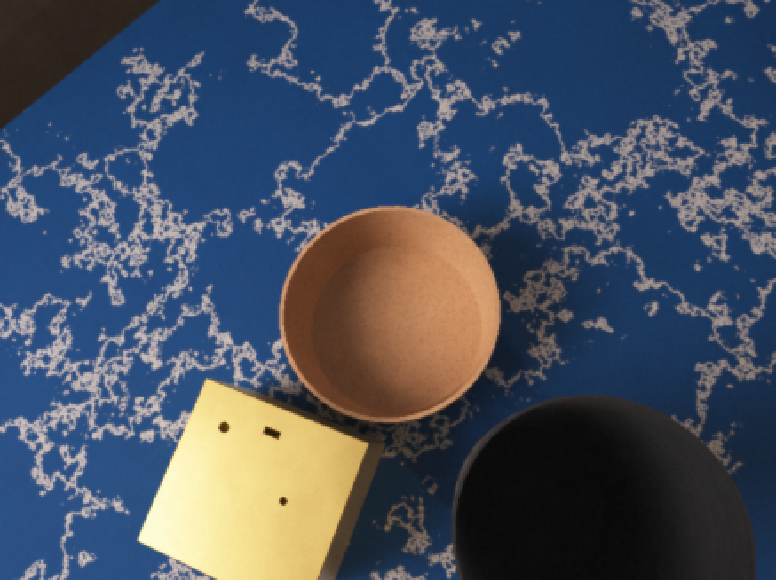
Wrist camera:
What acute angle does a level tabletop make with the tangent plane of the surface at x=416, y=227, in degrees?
86°

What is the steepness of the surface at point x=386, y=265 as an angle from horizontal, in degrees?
0°

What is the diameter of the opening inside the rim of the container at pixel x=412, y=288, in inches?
4.7 inches

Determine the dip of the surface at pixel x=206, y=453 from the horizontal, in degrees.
0°

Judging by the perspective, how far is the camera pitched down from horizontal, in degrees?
74°

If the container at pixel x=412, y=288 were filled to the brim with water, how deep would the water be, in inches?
1.9 inches

